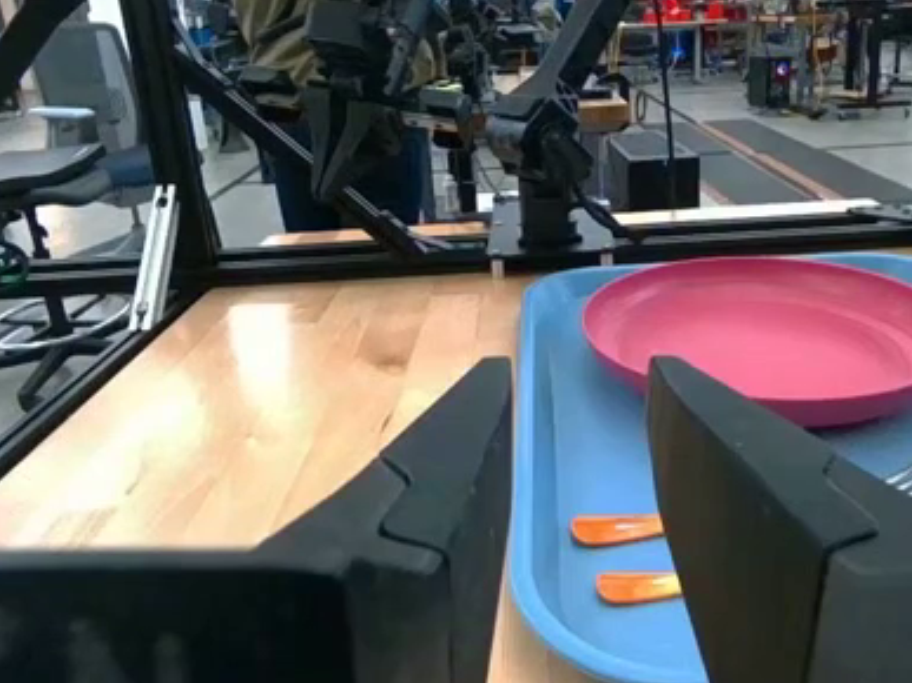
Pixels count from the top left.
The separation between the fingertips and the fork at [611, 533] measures 0.273m.
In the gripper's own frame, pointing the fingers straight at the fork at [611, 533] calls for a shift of 0.032m right and 0.188m down.
